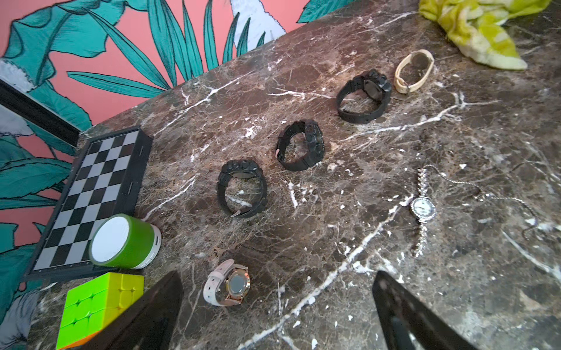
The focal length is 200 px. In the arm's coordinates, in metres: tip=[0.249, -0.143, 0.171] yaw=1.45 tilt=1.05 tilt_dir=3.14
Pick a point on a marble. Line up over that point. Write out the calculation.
Marble: pixel (478, 123)
Going straight down, the gripper lands at: (305, 293)
Error right in the picture ≈ 0.260 m
Error up in the picture ≈ 0.190 m
Picture right, in the arm's axes = (cos(yaw), sin(yaw)) = (cos(1.45), sin(1.45)) = (0.121, 0.993)
Picture up, in the arm's axes = (-sin(yaw), cos(yaw)) = (-0.993, 0.121)
Move = error right · picture right + error up · picture up = 0.260 · (0.121, 0.993) + 0.190 · (-0.993, 0.121) = (-0.157, 0.281) m
Goal = tip + move = (0.249, -0.143) + (-0.157, 0.281) = (0.092, 0.138) m
Distance to move = √((-0.157)² + 0.281²) = 0.322 m
Lined up before moving (within 0.02 m)? 0.322 ≥ 0.02, so no
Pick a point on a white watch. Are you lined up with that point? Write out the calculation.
White watch: pixel (234, 289)
Going straight down, the gripper lands at: (305, 293)
Error right in the picture ≈ -0.085 m
Error up in the picture ≈ 0.005 m
Picture right, in the arm's axes = (cos(yaw), sin(yaw)) = (cos(1.45), sin(1.45)) = (0.121, 0.993)
Picture up, in the arm's axes = (-sin(yaw), cos(yaw)) = (-0.993, 0.121)
Move = error right · picture right + error up · picture up = -0.085 · (0.121, 0.993) + 0.005 · (-0.993, 0.121) = (-0.015, -0.084) m
Goal = tip + move = (0.249, -0.143) + (-0.015, -0.084) = (0.234, -0.227) m
Distance to move = √((-0.015)² + (-0.084)²) = 0.085 m
Lined up (within 0.02 m)? 0.085 ≥ 0.02, so no
